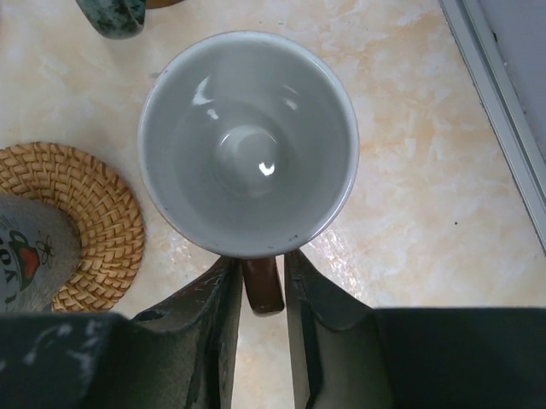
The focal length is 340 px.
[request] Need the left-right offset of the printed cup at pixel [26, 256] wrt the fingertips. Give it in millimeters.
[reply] Left 85 mm.
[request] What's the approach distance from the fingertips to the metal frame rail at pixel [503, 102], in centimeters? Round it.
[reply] 10 cm.
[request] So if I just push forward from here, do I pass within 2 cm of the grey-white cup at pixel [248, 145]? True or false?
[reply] False.
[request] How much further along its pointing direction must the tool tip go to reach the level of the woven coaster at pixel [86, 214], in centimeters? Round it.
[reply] 4 cm.
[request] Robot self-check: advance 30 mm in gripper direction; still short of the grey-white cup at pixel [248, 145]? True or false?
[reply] False.
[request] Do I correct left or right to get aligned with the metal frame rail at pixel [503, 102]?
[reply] Right.
